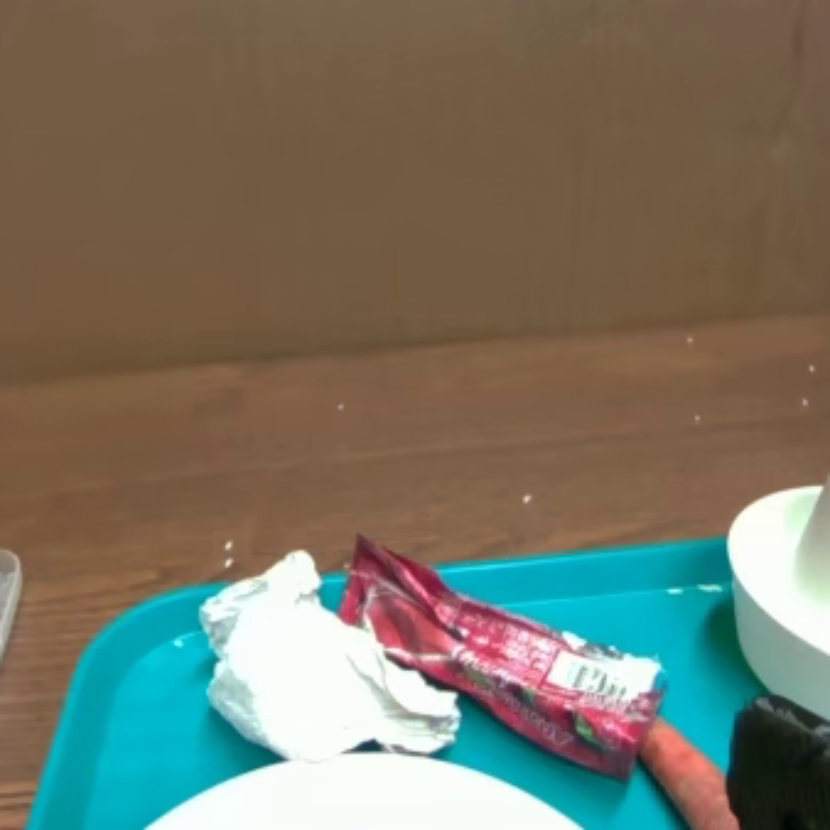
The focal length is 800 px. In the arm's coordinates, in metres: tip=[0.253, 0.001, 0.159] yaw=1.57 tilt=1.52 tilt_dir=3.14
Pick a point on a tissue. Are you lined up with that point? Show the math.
Tissue: at (310, 691)
Spot straight below the gripper: below the picture
Gap right in the picture ≈ -0.022 m
Gap up in the picture ≈ 0.136 m
Picture right, in the arm's axes = (cos(yaw), sin(yaw)) = (cos(1.57), sin(1.57)) = (0.001, 1.000)
Picture up, in the arm's axes = (-sin(yaw), cos(yaw)) = (-1.000, 0.001)
Move = gap right · picture right + gap up · picture up = -0.022 · (0.001, 1.000) + 0.136 · (-1.000, 0.001) = (-0.136, -0.022) m
Target = tip + move = (0.253, 0.001) + (-0.136, -0.022) = (0.117, -0.021) m
Length of the move = √((-0.136)² + (-0.022)²) = 0.138 m
Lined up (within 0.02 m)? 0.138 ≥ 0.02, so no
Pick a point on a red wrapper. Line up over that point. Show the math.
Red wrapper: at (543, 701)
Spot straight below the gripper: below the picture
Gap right in the picture ≈ 0.058 m
Gap up in the picture ≈ 0.129 m
Picture right, in the arm's axes = (cos(yaw), sin(yaw)) = (cos(1.57), sin(1.57)) = (0.001, 1.000)
Picture up, in the arm's axes = (-sin(yaw), cos(yaw)) = (-1.000, 0.001)
Move = gap right · picture right + gap up · picture up = 0.058 · (0.001, 1.000) + 0.129 · (-1.000, 0.001) = (-0.129, 0.058) m
Target = tip + move = (0.253, 0.001) + (-0.129, 0.058) = (0.124, 0.059) m
Length of the move = √((-0.129)² + 0.058²) = 0.141 m
Lined up already (within 0.02 m)? 0.141 ≥ 0.02, so no
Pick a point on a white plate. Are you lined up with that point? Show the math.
White plate: at (445, 823)
Spot straight below the gripper: below the picture
Gap right in the picture ≈ 0.021 m
Gap up in the picture ≈ 0.091 m
Picture right, in the arm's axes = (cos(yaw), sin(yaw)) = (cos(1.57), sin(1.57)) = (0.001, 1.000)
Picture up, in the arm's axes = (-sin(yaw), cos(yaw)) = (-1.000, 0.001)
Move = gap right · picture right + gap up · picture up = 0.021 · (0.001, 1.000) + 0.091 · (-1.000, 0.001) = (-0.091, 0.021) m
Target = tip + move = (0.253, 0.001) + (-0.091, 0.021) = (0.162, 0.022) m
Length of the move = √((-0.091)² + 0.021²) = 0.093 m
Lined up (within 0.02 m)? 0.093 ≥ 0.02, so no
